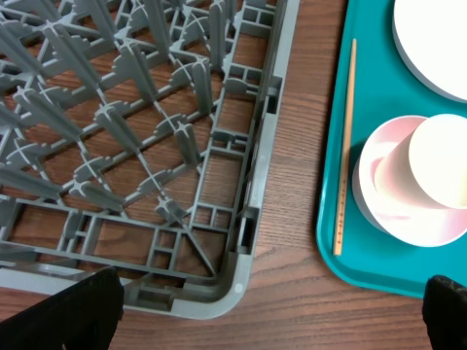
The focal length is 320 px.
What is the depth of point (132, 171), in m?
0.286
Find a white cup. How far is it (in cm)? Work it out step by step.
Pixel: (439, 173)
Edge pixels: (432, 117), (440, 208)
Apparent size = √((440 - 432)² + (208 - 117)²) = 91 px
Physical size ≈ 7.0 cm
Distance = focal length × physical size / apparent size = 320 × 7.0 / 91 = 24.6 cm
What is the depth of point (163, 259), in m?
0.267
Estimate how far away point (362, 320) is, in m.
0.292
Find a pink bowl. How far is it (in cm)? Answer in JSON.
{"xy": [430, 227], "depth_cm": 28.6}
